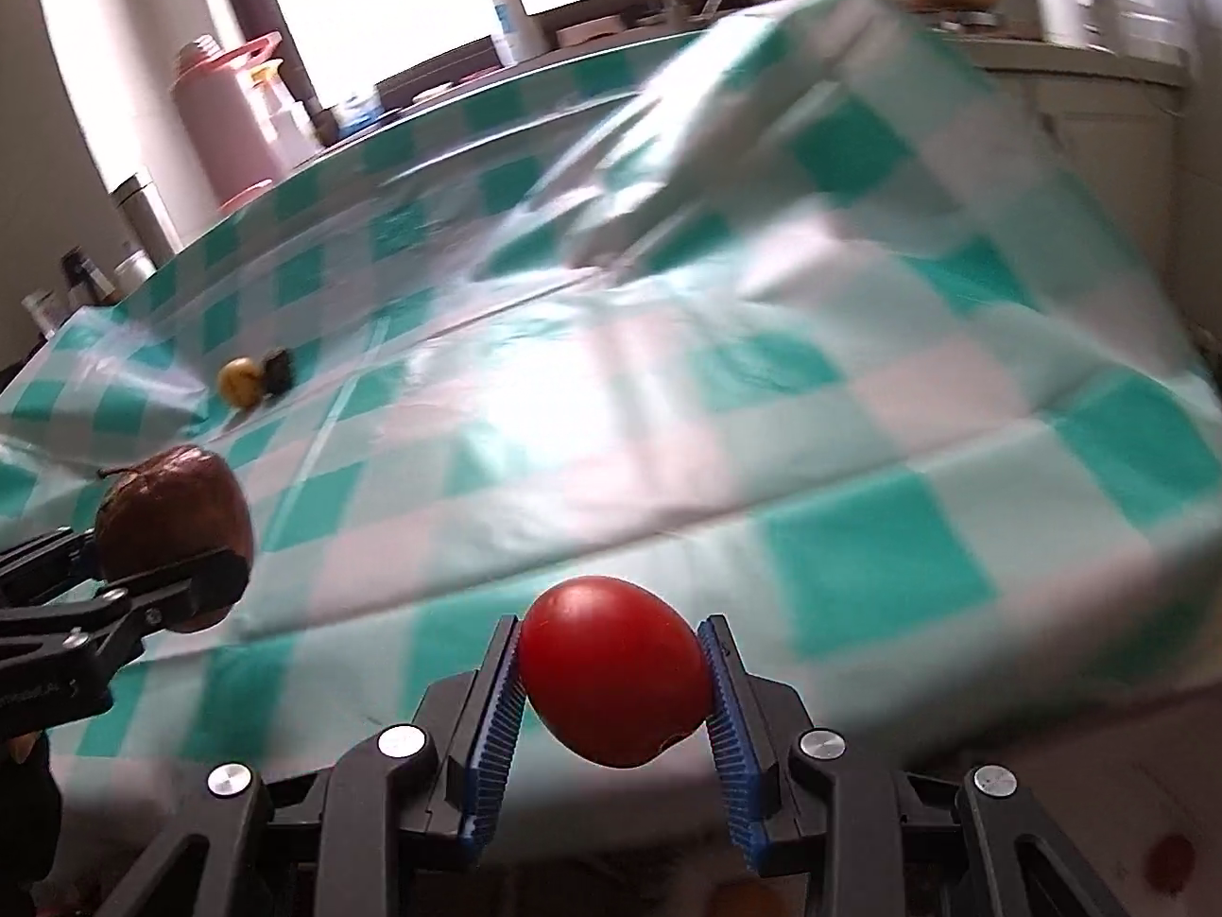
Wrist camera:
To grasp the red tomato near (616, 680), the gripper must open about 3.2 centimeters.
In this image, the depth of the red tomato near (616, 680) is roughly 9.7 centimeters.
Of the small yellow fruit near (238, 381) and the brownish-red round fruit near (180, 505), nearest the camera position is the brownish-red round fruit.
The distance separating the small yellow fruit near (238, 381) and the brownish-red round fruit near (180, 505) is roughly 35.0 centimeters.
